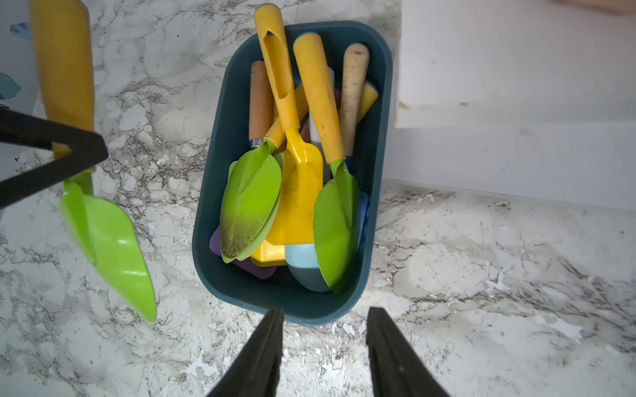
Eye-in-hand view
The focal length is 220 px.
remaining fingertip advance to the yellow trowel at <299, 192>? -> 12.3 centimeters
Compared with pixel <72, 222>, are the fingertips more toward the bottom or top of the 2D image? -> Bottom
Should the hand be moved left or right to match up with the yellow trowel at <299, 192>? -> Left
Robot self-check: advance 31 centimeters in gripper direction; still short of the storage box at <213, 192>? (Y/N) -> N
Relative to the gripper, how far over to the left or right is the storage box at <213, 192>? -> Left 10.4 centimeters
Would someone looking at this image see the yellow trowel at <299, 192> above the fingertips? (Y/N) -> Y
